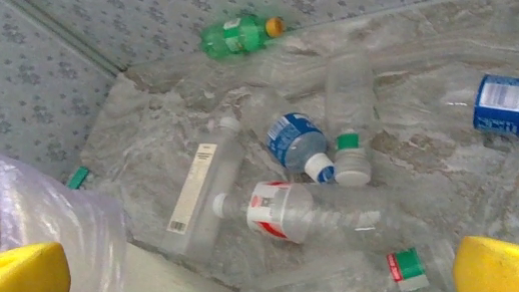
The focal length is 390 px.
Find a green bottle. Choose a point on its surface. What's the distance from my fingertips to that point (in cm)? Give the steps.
Where the fingertips would meet: at (262, 259), depth ≈ 9.3 cm
Green bottle: at (243, 34), depth ≈ 65.6 cm
Ahead = object depth - fingertip depth = 65.6 - 9.3 = 56.3 cm
Right of the fingertips ≈ -2.4 cm
Down from the fingertips ≈ -16.3 cm
Distance = √(ahead² + right² + down²) = √(56.3² + (-2.4)² + (-16.3)²) = 58.7 cm
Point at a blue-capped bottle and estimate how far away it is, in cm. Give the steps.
Pixel: (293, 139)
Opposite edges: (273, 155), (309, 118)
Span in pixels = √((309 - 273)² + (155 - 118)²) = 52 px
Physical span ≈ 6.3 cm
Distance from the camera = focal length · physical span / span in pixels = 390 · 6.3 / 52 = 47.2 cm
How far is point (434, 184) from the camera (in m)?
0.411
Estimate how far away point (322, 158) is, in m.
0.454
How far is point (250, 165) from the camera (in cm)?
56.4
